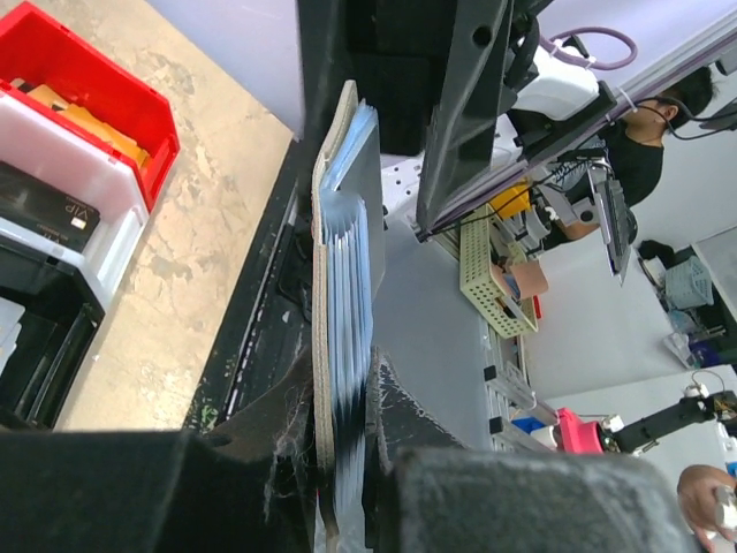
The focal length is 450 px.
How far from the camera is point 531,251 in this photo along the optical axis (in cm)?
150.4

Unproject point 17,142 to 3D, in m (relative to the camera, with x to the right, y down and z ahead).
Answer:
(-0.306, -0.118, 0.379)

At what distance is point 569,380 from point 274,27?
269.9cm

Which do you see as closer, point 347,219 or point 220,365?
point 347,219

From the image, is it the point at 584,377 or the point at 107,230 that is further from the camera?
the point at 584,377

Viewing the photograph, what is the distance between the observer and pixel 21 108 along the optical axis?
36.0 centimetres

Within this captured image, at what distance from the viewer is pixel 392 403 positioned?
94 mm

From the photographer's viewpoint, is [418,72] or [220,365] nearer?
[418,72]

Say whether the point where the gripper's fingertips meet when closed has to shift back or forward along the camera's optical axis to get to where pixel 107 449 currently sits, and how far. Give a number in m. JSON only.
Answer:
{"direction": "back", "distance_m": 0.116}

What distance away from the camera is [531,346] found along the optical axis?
3.155m

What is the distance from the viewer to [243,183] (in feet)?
2.103

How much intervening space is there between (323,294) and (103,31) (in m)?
0.650

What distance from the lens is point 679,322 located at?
2.662 m

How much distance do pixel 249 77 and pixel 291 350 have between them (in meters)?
0.495

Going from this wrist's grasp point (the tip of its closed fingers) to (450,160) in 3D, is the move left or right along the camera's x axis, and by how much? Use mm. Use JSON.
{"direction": "right", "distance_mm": 42}

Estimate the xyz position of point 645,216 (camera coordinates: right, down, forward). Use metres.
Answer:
(1.699, -0.403, 2.781)

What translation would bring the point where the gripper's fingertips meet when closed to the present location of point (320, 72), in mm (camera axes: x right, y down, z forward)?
(-14, -111, 36)

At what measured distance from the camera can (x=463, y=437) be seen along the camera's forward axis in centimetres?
75.5

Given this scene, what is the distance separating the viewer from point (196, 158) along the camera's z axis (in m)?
0.592

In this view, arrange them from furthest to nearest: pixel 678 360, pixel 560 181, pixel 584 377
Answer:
pixel 584 377, pixel 678 360, pixel 560 181

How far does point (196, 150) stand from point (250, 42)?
0.250 m

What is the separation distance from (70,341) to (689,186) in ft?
10.235

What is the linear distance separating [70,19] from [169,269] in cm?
34.0

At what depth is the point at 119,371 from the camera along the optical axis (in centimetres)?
40.3

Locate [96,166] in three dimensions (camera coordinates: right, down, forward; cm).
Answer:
(-25.2, -10.3, 40.1)

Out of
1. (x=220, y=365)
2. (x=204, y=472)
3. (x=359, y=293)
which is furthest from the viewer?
(x=220, y=365)

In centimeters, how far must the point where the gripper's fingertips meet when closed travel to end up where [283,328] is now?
43.7
